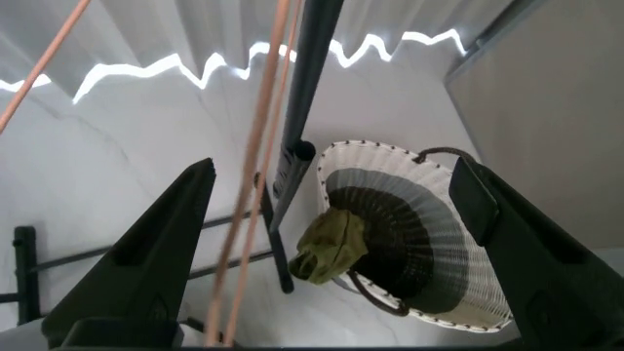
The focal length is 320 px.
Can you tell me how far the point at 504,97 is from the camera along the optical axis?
116.6 cm

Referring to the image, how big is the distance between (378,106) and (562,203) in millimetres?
725

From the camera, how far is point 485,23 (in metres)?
1.330

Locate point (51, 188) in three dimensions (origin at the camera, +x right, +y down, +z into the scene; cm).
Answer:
(-83.4, 4.6, 100.9)

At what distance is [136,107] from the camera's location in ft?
3.681

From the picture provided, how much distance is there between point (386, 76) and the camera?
135.4 centimetres

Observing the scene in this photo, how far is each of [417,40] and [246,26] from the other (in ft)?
2.631

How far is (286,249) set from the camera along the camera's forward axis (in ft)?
3.509

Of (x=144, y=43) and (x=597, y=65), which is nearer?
(x=597, y=65)

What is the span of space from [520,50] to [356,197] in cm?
78.3

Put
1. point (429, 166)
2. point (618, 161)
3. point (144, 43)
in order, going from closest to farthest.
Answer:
point (429, 166), point (618, 161), point (144, 43)

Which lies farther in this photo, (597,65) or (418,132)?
(418,132)

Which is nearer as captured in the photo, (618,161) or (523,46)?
(618,161)

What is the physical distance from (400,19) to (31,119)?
1.379 m

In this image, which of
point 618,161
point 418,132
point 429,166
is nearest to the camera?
point 429,166

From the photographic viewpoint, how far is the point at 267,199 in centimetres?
107.2

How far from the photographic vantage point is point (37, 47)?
35.78 inches

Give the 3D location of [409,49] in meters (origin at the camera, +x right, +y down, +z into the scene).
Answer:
(0.451, -0.561, 1.408)

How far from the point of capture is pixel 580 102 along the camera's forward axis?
0.946 metres

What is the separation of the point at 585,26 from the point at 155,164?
4.587ft

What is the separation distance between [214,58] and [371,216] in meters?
0.817

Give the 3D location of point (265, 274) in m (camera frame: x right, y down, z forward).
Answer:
(-0.142, 0.327, 1.033)

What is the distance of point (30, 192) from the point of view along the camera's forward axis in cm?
99.6
